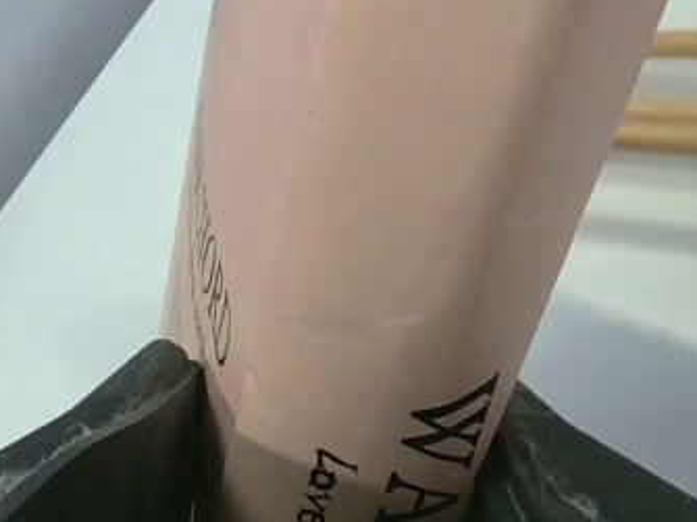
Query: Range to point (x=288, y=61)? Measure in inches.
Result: Around 3.5 inches.
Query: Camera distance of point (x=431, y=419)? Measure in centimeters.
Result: Around 9.7 centimeters.
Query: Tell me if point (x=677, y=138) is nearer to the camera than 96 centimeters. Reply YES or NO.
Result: YES.
